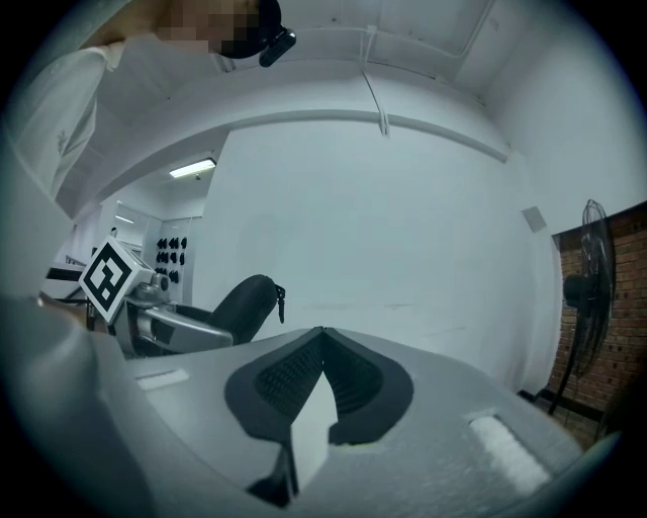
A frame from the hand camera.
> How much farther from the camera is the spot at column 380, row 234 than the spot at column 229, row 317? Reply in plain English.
48.3 cm, approximately.
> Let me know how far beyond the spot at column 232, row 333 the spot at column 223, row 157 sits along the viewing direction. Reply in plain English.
58.4 cm behind.
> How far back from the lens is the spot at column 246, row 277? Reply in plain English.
61.8 cm from the camera.
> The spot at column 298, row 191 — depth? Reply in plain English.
66.9 cm, roughly.
